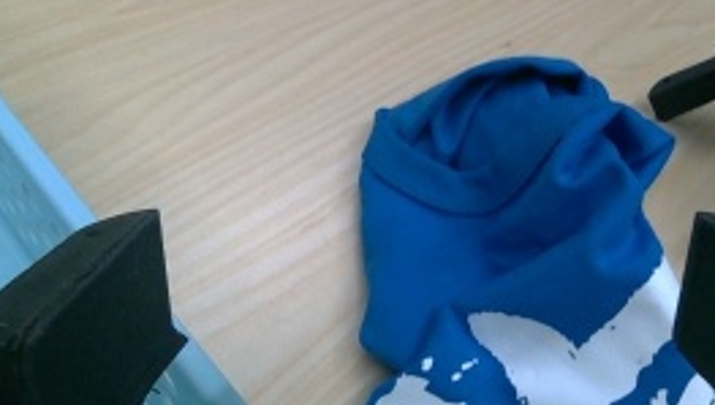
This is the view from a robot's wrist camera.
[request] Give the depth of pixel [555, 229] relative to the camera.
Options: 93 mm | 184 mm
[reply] 184 mm
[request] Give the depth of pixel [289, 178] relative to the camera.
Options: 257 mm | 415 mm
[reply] 257 mm
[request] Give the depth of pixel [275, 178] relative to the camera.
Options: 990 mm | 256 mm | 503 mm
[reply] 256 mm
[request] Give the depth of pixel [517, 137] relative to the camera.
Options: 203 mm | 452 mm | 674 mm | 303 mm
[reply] 203 mm
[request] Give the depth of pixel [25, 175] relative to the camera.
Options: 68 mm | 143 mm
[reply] 143 mm
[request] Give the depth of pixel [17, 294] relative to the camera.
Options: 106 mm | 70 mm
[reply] 70 mm
